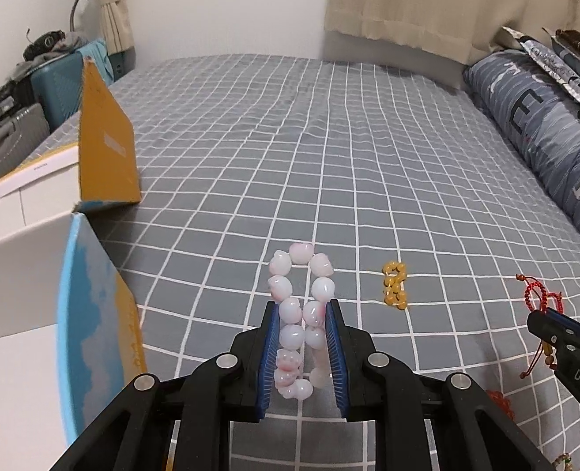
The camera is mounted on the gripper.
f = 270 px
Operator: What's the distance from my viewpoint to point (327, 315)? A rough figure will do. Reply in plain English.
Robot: In camera coordinates, point (327, 315) has a depth of 11 centimeters.
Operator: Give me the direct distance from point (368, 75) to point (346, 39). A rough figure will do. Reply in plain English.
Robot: The Euclidean distance from point (368, 75) to point (346, 39) measures 19 centimeters.
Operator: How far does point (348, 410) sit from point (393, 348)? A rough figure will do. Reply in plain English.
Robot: The segment joining point (393, 348) and point (348, 410) has a length of 17 centimeters.
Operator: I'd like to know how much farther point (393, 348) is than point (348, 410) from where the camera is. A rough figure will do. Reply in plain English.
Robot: Behind point (348, 410), at a greater camera distance, sits point (393, 348), by 15 centimeters.
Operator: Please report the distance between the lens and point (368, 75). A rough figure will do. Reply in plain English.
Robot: The distance from the camera to point (368, 75) is 80 centimeters.
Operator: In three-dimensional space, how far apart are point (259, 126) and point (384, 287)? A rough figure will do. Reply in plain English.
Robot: The actual distance between point (259, 126) and point (384, 287) is close to 43 centimeters.
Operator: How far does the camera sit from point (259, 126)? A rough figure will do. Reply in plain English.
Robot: The distance from the camera to point (259, 126) is 54 centimeters.
